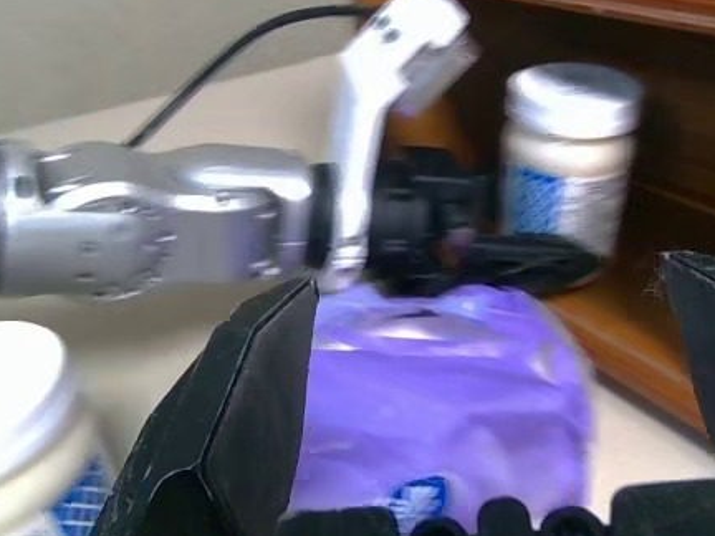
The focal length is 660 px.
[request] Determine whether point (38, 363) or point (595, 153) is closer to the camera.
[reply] Point (38, 363) is in front.
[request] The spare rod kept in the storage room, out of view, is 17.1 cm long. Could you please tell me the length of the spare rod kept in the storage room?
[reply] The spare rod is 17.1 cm long.
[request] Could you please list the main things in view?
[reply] There is a silver and black robot arm, two jars with pale lids, a shiny purple bag, a brown wooden shelf, a black cable and dark gripper fingers.
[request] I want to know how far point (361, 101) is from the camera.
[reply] Point (361, 101) sits about 9.0 inches away.
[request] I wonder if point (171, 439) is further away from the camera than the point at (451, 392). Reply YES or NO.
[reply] NO
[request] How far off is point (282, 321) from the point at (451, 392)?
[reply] It's about 3.8 inches.
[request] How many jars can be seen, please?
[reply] Two jars.
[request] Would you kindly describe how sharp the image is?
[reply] The image is rather soft and blurry, so the fine print can't be read clearly.
